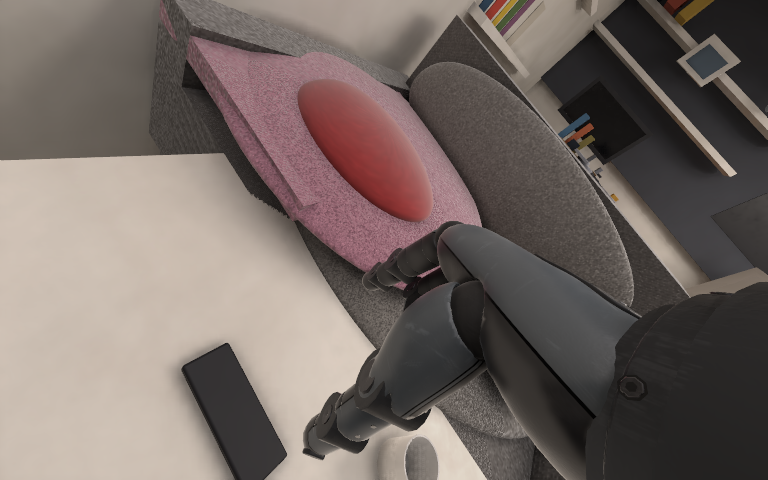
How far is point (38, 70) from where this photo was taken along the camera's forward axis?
1.892 ft

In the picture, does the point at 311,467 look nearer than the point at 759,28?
Yes

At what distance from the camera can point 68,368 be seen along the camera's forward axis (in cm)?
30.6

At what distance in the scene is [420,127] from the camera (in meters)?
1.014

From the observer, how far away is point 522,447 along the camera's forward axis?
0.688m

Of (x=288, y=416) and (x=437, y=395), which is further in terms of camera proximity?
(x=288, y=416)

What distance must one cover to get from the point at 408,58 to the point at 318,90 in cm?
86.7

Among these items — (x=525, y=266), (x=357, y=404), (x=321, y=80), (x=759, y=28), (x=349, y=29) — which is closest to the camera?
(x=525, y=266)

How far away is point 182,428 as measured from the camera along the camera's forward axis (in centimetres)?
33.7

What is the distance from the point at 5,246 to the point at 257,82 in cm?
46.9

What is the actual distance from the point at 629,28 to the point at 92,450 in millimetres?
3855

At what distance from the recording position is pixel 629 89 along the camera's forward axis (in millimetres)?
2489

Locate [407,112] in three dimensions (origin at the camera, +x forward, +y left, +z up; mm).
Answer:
(1008, -88, 475)

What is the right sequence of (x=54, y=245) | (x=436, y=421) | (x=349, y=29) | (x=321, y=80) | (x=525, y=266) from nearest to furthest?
(x=525, y=266) < (x=54, y=245) < (x=436, y=421) < (x=321, y=80) < (x=349, y=29)

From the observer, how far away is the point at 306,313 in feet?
1.691

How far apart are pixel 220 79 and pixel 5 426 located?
0.559m

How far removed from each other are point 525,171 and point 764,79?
2856 mm

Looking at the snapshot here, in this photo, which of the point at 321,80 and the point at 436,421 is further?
the point at 321,80

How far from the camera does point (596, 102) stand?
7.055 feet

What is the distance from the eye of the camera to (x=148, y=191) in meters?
0.454

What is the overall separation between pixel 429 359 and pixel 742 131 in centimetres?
370.4

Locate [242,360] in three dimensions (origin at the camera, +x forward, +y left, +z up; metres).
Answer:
(0.413, 0.216, -0.184)

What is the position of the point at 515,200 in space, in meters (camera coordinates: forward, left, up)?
(0.968, -0.470, 0.141)
